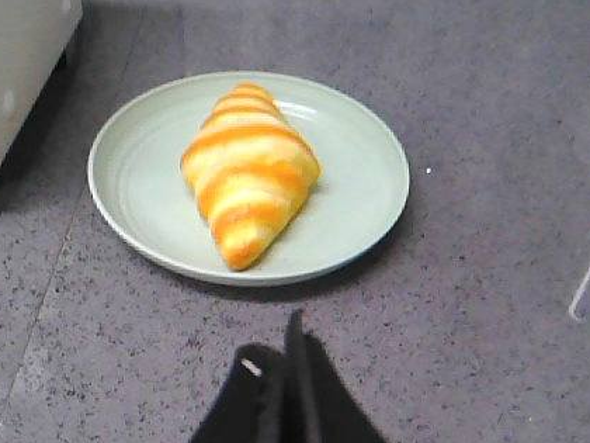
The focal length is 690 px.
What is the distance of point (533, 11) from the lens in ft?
2.15

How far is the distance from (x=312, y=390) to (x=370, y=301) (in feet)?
0.98

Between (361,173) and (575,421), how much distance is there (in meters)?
0.19

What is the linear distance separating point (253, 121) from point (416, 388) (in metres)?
0.18

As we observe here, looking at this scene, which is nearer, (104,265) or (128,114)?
(104,265)

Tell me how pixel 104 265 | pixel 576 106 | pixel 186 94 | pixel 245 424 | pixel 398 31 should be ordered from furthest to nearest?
1. pixel 398 31
2. pixel 576 106
3. pixel 186 94
4. pixel 104 265
5. pixel 245 424

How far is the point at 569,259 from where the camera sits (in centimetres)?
42.5

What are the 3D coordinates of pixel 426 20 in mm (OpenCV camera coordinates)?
(119, -182, 631)

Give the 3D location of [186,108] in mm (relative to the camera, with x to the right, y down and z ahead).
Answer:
(-76, -79, 481)

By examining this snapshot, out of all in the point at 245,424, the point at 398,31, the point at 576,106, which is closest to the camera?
the point at 245,424

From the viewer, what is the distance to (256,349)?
10.8cm

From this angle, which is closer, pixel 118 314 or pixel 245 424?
pixel 245 424

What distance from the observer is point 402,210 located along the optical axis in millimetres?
403

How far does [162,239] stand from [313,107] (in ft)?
0.51

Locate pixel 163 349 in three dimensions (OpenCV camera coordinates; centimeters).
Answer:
(-6.8, 6.6, 35.5)

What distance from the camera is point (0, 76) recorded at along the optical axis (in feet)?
1.28

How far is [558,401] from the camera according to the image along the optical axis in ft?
1.16

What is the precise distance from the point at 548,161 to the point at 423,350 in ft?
0.65

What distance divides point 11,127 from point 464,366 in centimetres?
29.1

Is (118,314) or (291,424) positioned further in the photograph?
(118,314)

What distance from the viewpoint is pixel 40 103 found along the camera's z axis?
0.50 meters

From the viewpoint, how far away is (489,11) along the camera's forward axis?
2.135 feet

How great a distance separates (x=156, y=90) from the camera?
471 millimetres
